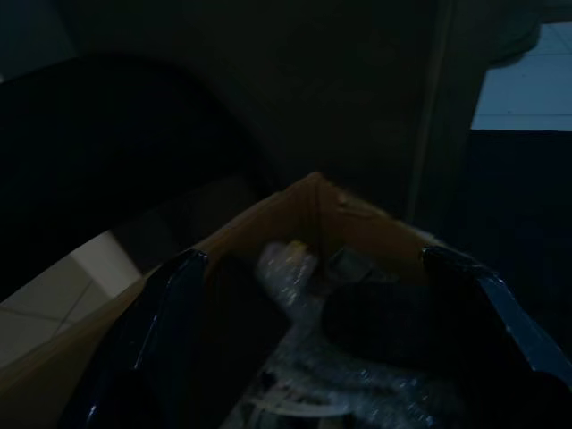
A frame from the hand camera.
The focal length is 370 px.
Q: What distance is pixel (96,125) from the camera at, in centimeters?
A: 39cm
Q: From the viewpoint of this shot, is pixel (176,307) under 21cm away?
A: yes
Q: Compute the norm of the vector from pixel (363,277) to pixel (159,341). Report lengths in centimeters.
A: 35cm
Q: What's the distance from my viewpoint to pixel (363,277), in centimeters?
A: 40cm
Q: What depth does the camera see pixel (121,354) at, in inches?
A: 3in
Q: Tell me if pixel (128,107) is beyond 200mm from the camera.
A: yes
